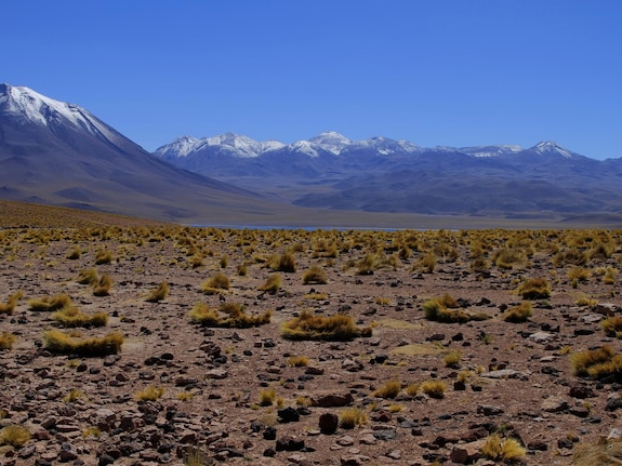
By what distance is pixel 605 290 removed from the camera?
16.3 meters

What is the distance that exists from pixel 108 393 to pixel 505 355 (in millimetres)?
5809

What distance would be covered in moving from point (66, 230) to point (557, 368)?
37487mm

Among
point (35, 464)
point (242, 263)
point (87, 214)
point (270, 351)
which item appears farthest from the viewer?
point (87, 214)

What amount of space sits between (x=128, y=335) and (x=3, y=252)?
17364 millimetres

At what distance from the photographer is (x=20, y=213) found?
58.5 metres

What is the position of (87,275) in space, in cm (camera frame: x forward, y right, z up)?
(1912, -632, -119)

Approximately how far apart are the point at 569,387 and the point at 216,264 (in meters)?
16.2

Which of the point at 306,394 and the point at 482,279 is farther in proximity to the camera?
the point at 482,279

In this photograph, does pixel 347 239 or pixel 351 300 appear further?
pixel 347 239

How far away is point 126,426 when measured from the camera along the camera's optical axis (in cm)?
737

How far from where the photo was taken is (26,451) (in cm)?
670

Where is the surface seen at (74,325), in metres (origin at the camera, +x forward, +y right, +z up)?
(12.75, -4.46, -1.75)

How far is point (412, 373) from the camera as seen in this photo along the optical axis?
9.40m

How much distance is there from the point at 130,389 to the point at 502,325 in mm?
6955

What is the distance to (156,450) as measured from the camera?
267 inches

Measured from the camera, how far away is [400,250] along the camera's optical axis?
26.1m

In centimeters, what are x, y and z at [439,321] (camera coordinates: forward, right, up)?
(1319, 252, -174)

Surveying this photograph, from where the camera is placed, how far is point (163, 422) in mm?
7534

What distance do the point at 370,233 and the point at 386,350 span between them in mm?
27875

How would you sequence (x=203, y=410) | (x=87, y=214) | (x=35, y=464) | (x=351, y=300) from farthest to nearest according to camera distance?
(x=87, y=214), (x=351, y=300), (x=203, y=410), (x=35, y=464)

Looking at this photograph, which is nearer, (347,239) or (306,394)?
(306,394)

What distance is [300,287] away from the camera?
18.3 m
